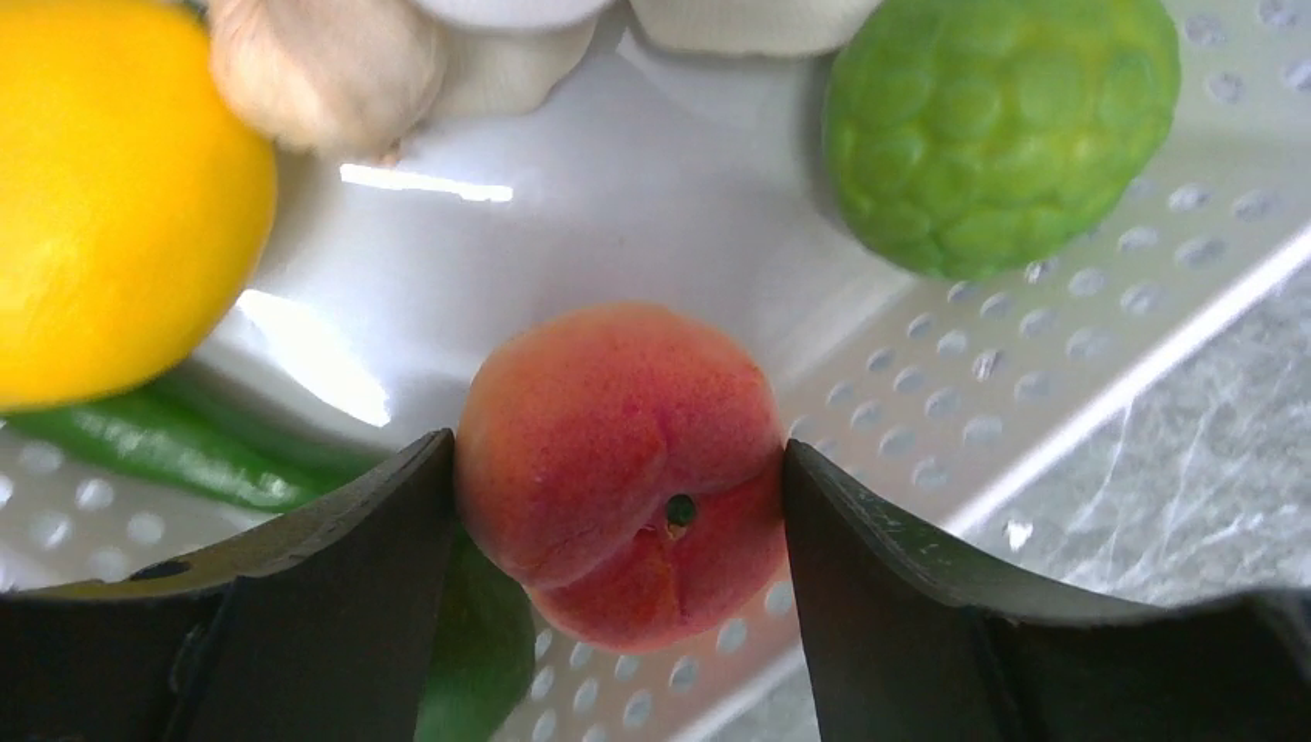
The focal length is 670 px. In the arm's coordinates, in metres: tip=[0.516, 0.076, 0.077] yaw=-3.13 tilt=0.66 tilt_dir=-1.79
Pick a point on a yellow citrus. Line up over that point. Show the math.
Yellow citrus: at (138, 176)
Spot straight below the gripper: (626, 453)
Error right in the picture ≈ -0.088 m
Error up in the picture ≈ 0.058 m
Picture right, in the arm's axes = (cos(yaw), sin(yaw)) = (cos(-3.13), sin(-3.13)) = (-1.000, -0.012)
Picture up, in the arm's axes = (-sin(yaw), cos(yaw)) = (0.012, -1.000)
Move = error right × picture right + error up × picture up = -0.088 × (-1.000, -0.012) + 0.058 × (0.012, -1.000) = (0.089, -0.057) m
Goal = tip + move = (0.516, 0.076) + (0.089, -0.057) = (0.605, 0.019) m
Length of the move = √(0.089² + (-0.057)²) = 0.106 m
Lined up already (within 0.02 m)? 0.106 ≥ 0.02, so no
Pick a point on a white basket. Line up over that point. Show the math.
White basket: at (634, 194)
Spot straight below the gripper: (626, 453)
Error right in the picture ≈ 0.010 m
Error up in the picture ≈ 0.057 m
Picture right, in the arm's axes = (cos(yaw), sin(yaw)) = (cos(-3.13), sin(-3.13)) = (-1.000, -0.012)
Picture up, in the arm's axes = (-sin(yaw), cos(yaw)) = (0.012, -1.000)
Move = error right × picture right + error up × picture up = 0.010 × (-1.000, -0.012) + 0.057 × (0.012, -1.000) = (-0.009, -0.057) m
Goal = tip + move = (0.516, 0.076) + (-0.009, -0.057) = (0.507, 0.019) m
Length of the move = √((-0.009)² + (-0.057)²) = 0.058 m
Lined up already (within 0.02 m)? 0.058 ≥ 0.02, so no
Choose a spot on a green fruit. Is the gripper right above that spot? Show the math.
Green fruit: at (999, 107)
Spot straight below the gripper: (626, 453)
Error right in the picture ≈ 0.072 m
Error up in the picture ≈ 0.073 m
Picture right, in the arm's axes = (cos(yaw), sin(yaw)) = (cos(-3.13), sin(-3.13)) = (-1.000, -0.012)
Picture up, in the arm's axes = (-sin(yaw), cos(yaw)) = (0.012, -1.000)
Move = error right × picture right + error up × picture up = 0.072 × (-1.000, -0.012) + 0.073 × (0.012, -1.000) = (-0.071, -0.074) m
Goal = tip + move = (0.516, 0.076) + (-0.071, -0.074) = (0.445, 0.002) m
Length of the move = √((-0.071)² + (-0.074)²) = 0.103 m
Lined up (within 0.02 m)? 0.103 ≥ 0.02, so no
